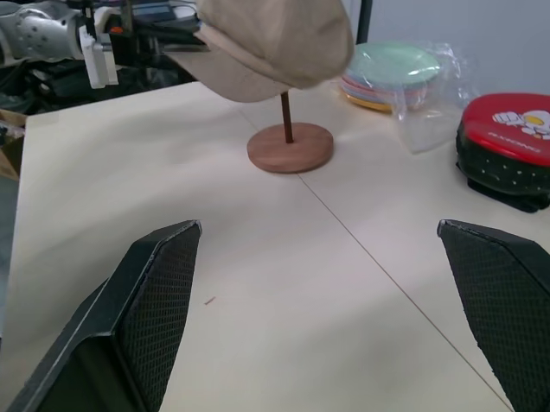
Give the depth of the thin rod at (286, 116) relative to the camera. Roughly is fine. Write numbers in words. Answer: fifty-two centimetres
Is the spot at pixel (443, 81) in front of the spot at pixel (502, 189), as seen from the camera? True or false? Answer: false
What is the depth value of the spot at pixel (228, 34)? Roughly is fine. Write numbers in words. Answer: thirty-eight centimetres
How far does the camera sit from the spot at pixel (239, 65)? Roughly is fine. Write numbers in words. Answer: forty-one centimetres
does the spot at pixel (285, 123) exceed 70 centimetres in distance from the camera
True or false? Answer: false
